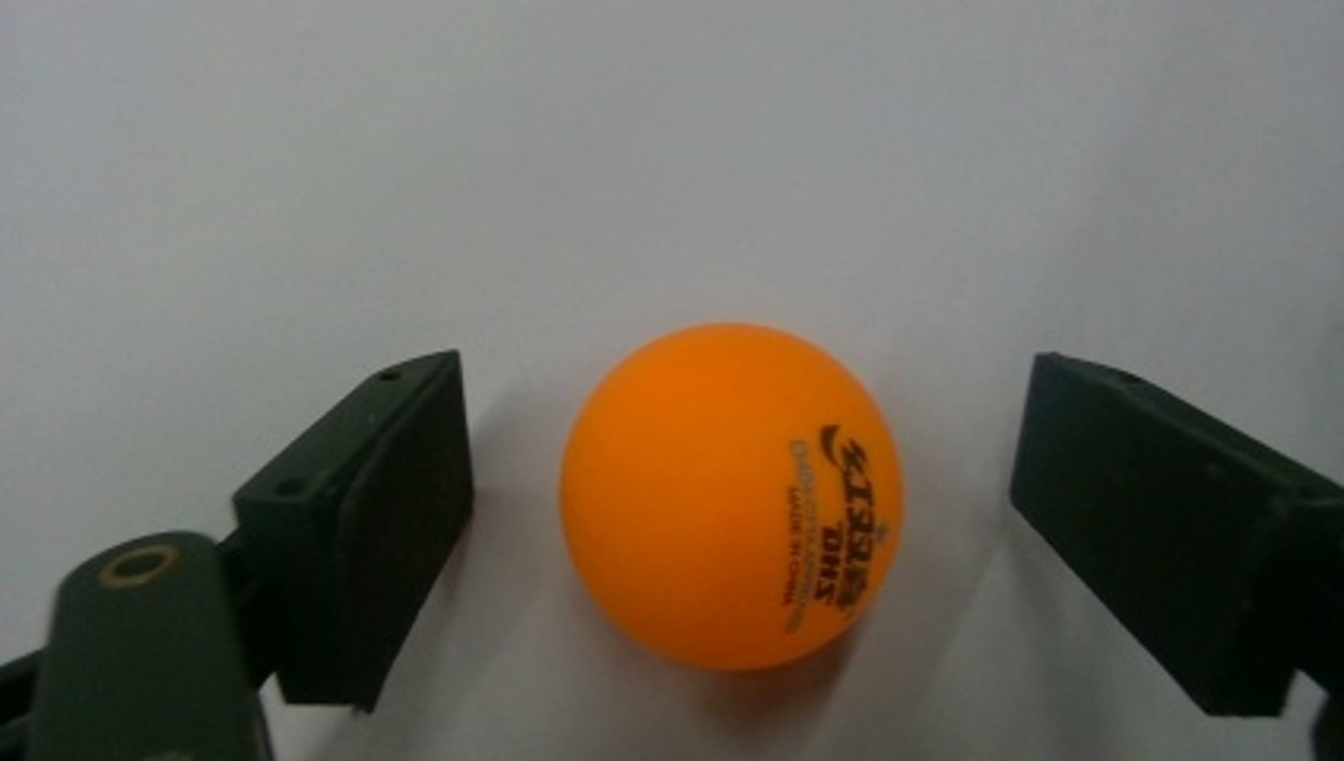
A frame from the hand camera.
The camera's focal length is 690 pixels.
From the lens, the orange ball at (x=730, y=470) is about 6.5 centimeters away.
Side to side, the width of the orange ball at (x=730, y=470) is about 3.6 centimeters.
